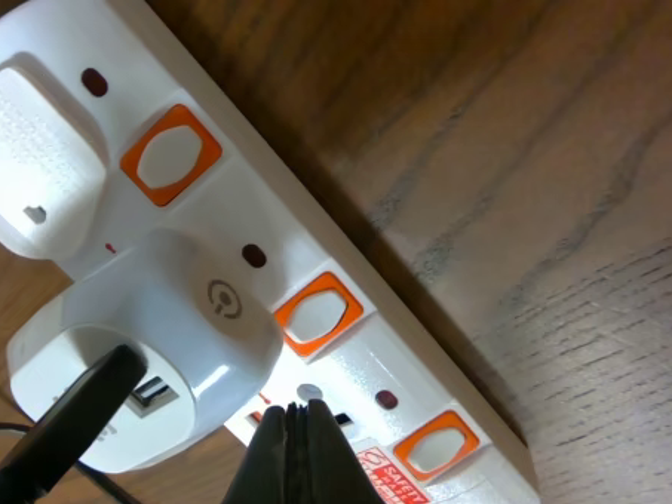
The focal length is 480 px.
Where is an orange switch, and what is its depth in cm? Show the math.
Location: (175, 150)
Edge pixels: (137, 186), (203, 126)
Size in pixels = √((203 - 137)² + (186 - 126)²) = 89 px
Actual size ≈ 2.2 cm
Distance from the camera = focal length × actual size / size in pixels = 480 × 2.2 / 89 = 11.9 cm
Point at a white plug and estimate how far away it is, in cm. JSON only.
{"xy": [21, 162], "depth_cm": 12.1}
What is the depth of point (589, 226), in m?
0.119
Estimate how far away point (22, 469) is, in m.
0.076
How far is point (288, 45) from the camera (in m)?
0.118
